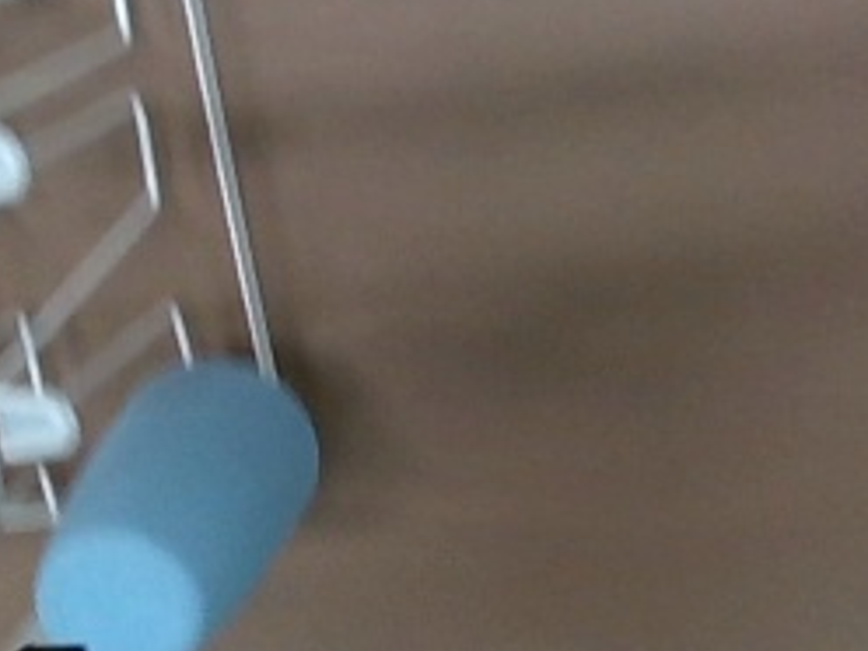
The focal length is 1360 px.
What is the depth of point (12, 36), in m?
0.523
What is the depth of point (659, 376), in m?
0.550
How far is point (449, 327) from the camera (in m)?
0.549
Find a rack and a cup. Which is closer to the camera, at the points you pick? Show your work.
Rack: at (54, 201), depth ≈ 54.1 cm
Cup: at (180, 519), depth ≈ 43.2 cm
Compare the depths: 43.2 < 54.1
Answer: cup
